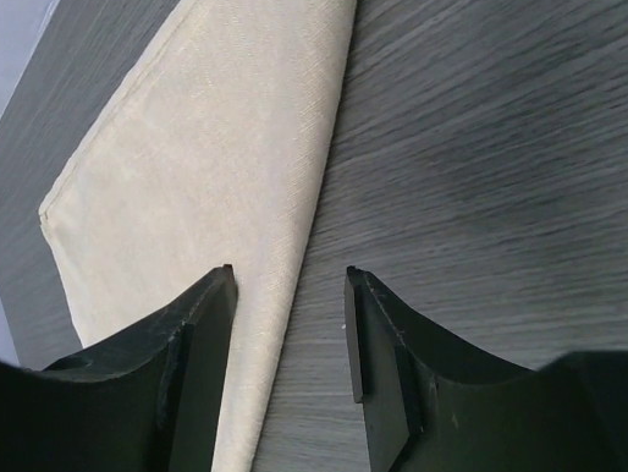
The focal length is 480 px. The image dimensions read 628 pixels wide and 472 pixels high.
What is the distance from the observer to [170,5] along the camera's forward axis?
250 mm

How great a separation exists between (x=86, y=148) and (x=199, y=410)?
0.31m

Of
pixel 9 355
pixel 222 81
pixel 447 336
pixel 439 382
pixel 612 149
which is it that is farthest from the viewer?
pixel 9 355

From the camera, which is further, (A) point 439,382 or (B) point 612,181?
(B) point 612,181

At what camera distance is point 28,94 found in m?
0.43

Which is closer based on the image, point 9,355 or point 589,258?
point 589,258

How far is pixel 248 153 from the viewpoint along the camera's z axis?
0.749ft

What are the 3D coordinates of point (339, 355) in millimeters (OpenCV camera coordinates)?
(11, 53, 216)

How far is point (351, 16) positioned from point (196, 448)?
148 millimetres

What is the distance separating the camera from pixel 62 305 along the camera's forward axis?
0.48 meters

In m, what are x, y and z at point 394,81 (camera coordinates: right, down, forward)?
(0.028, -0.054, 0.168)

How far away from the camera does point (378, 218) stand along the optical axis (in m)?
0.19

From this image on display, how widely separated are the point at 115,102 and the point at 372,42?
20.5 cm

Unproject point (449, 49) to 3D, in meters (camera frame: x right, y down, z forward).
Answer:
(0.043, -0.060, 0.152)

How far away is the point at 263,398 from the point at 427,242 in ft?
0.45

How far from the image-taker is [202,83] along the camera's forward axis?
0.24 metres

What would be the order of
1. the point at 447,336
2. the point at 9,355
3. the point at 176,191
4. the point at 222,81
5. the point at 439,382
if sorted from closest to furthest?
the point at 439,382
the point at 447,336
the point at 222,81
the point at 176,191
the point at 9,355

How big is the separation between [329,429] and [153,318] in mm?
158

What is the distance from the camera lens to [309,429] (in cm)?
24.2

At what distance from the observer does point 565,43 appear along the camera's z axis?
0.427 ft

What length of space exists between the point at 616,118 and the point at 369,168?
3.22 inches

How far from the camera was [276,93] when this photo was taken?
0.659ft

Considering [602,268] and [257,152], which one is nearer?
[602,268]
